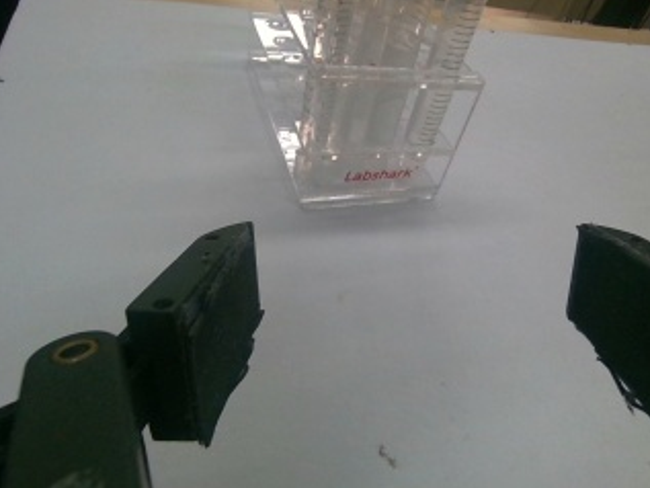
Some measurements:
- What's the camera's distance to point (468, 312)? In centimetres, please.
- About 19.8 centimetres.
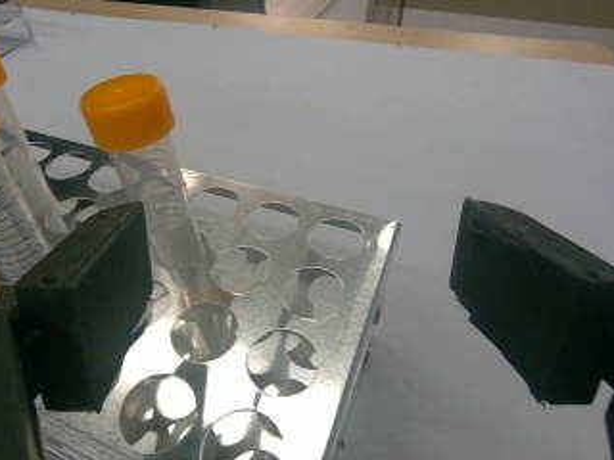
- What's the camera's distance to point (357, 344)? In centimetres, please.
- About 11.3 centimetres.
